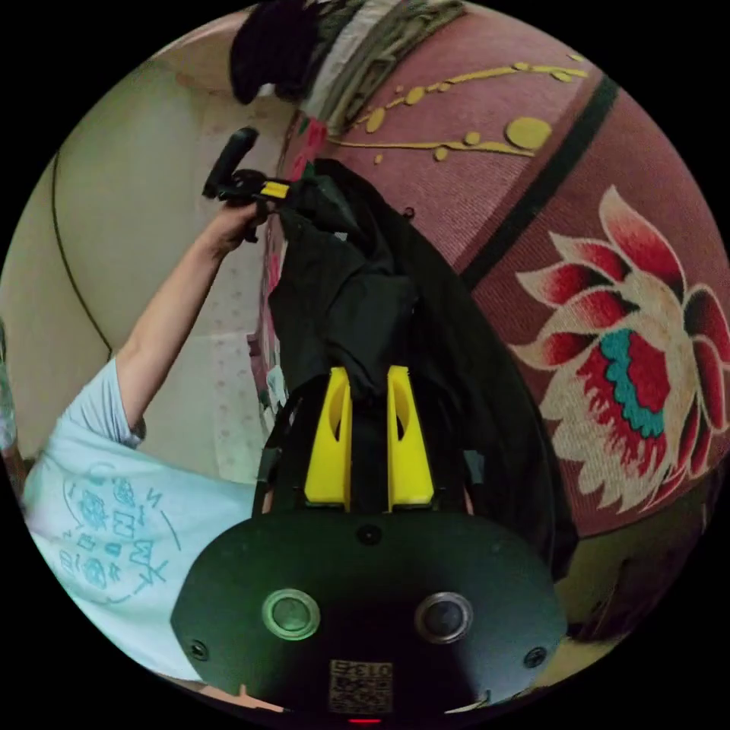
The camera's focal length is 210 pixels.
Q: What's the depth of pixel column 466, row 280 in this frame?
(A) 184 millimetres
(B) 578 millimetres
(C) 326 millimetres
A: (A)
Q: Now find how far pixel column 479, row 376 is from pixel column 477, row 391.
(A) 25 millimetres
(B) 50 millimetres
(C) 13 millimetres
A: (C)
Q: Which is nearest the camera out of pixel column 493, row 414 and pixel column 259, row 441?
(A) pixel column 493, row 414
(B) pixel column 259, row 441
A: (A)
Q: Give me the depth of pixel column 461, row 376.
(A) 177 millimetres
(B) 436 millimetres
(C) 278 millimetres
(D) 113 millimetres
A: (A)
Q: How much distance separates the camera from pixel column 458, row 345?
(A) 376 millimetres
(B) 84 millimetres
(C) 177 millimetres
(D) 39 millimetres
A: (C)
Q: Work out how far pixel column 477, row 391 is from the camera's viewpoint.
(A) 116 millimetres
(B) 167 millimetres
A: (B)
